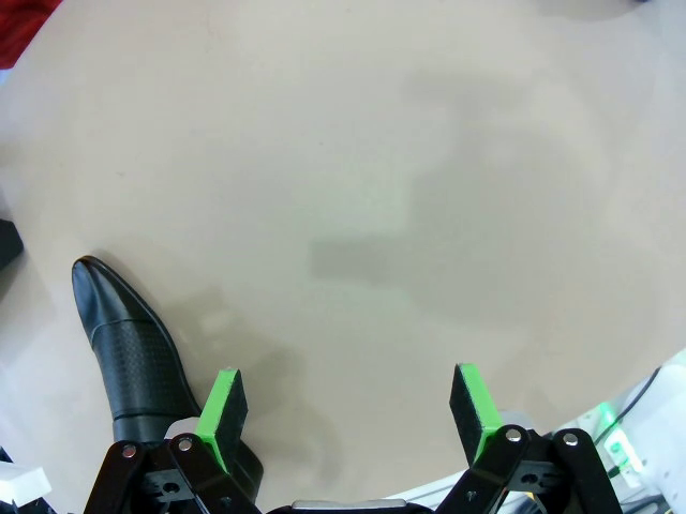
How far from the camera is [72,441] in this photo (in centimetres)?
40.0

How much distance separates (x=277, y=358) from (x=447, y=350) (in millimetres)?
135

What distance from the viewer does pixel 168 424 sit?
262 mm

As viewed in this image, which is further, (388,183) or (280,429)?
(280,429)

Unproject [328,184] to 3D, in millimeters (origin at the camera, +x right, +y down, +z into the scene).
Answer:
(-10, -55, 262)

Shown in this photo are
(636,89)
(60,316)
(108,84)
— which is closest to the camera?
(636,89)

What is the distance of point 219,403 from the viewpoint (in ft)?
0.345

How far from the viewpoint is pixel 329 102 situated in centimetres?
24.7

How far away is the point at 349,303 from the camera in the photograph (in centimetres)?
28.3

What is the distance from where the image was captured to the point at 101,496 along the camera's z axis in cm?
6.4

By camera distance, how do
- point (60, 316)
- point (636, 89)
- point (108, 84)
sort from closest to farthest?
point (636, 89)
point (108, 84)
point (60, 316)

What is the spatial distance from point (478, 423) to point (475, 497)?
0.031 meters

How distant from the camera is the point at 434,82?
233 mm

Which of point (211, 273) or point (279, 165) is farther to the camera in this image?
point (211, 273)

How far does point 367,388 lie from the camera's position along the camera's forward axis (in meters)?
0.300

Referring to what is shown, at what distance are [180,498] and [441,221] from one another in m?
0.226

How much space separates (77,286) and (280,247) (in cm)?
19.3

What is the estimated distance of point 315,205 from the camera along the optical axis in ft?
0.876

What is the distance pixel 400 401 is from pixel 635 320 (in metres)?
0.208

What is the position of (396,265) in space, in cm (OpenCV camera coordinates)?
(3.7, 0.0, 27.0)

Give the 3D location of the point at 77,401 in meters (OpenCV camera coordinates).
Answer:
(-0.321, 0.165, 0.371)

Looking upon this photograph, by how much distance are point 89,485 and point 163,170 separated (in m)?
0.498

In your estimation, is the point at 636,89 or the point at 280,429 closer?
the point at 636,89
